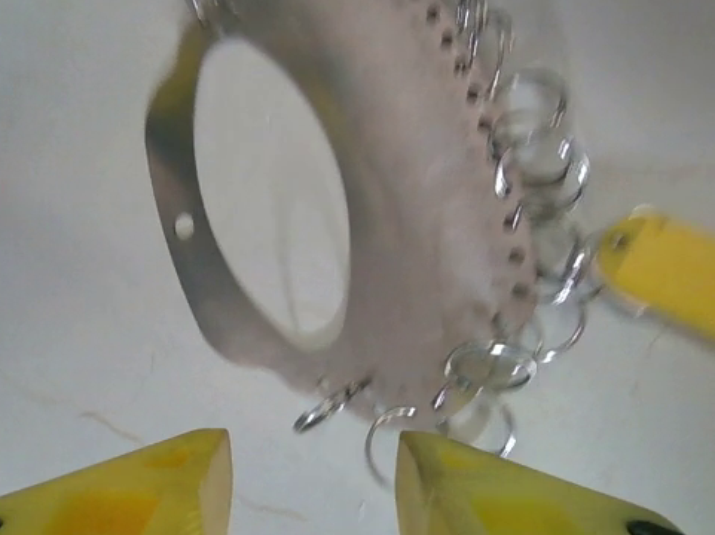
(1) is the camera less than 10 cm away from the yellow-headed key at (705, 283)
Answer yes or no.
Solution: No.
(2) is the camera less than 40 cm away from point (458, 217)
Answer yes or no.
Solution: Yes.
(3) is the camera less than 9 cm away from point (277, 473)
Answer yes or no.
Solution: No.
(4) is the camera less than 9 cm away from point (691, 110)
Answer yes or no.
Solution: No.
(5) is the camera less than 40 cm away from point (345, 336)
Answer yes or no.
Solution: Yes.
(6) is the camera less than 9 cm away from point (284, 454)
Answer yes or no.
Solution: No.
